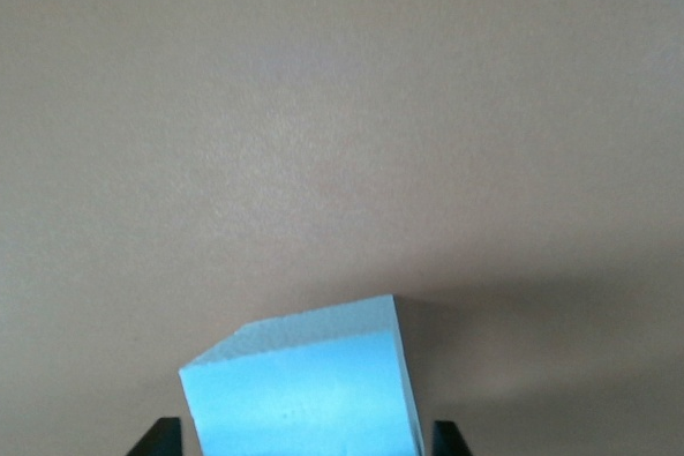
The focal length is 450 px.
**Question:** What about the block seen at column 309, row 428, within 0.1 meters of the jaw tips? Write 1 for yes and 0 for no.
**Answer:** 1

